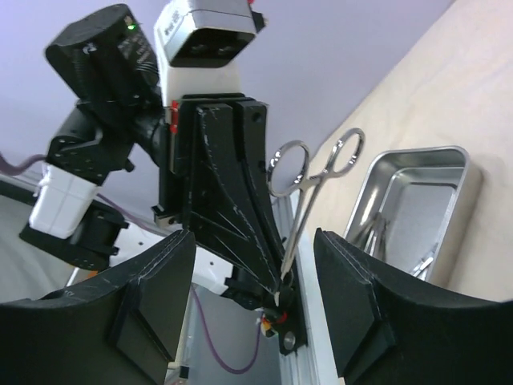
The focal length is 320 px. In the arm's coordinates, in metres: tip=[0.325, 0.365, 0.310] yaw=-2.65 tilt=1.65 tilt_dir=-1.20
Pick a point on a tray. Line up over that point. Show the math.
Tray: pixel (422, 190)
Going straight down, the gripper lands: right of the image
Gap right in the image ≈ -0.017 m
Gap up in the image ≈ 0.237 m
Image right, in the arm's axes = (cos(yaw), sin(yaw)) = (cos(-2.65), sin(-2.65)) = (-0.882, -0.472)
Image up, in the arm's axes = (-sin(yaw), cos(yaw)) = (0.472, -0.882)
Move = gap right * image right + gap up * image up = -0.017 * (-0.882, -0.472) + 0.237 * (0.472, -0.882) = (0.127, -0.201) m
Target = tip + move = (0.325, 0.365) + (0.127, -0.201) = (0.452, 0.164) m
Distance to move = sqrt(0.127^2 + (-0.201)^2) = 0.238 m
Lined up before the move (within 0.02 m)? 0.238 >= 0.02, so no
